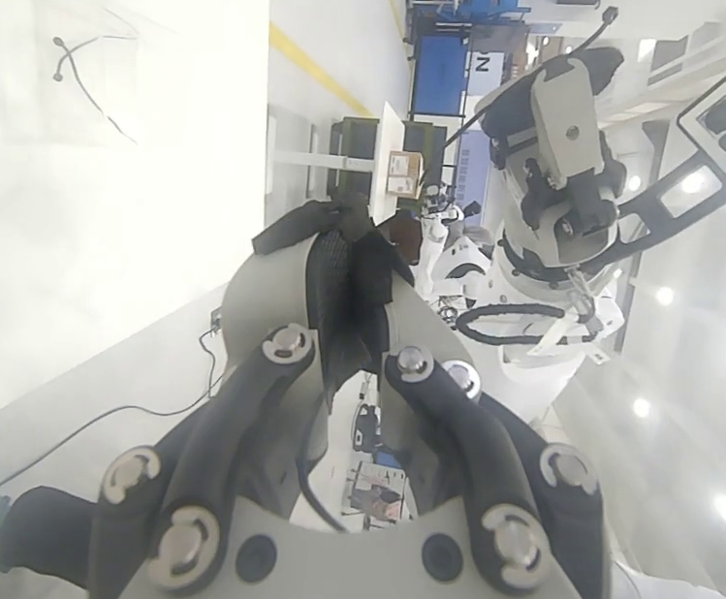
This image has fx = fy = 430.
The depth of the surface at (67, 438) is 126 centimeters.
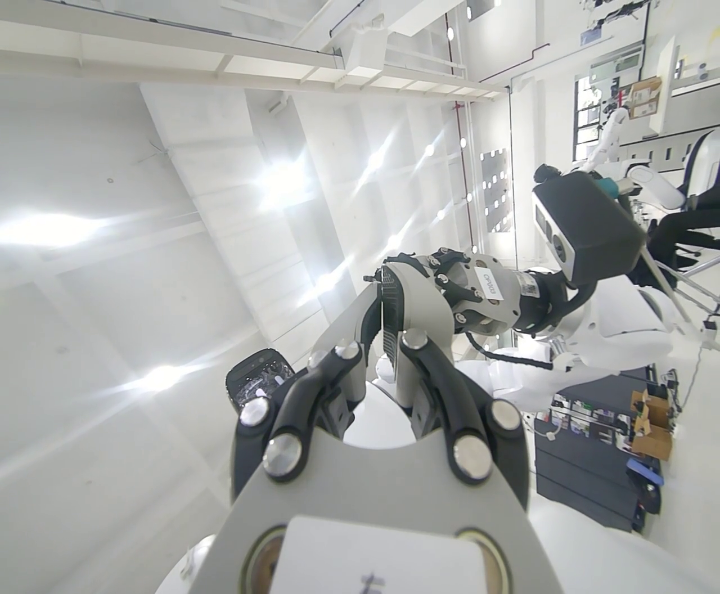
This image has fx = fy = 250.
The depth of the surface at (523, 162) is 676 centimeters.
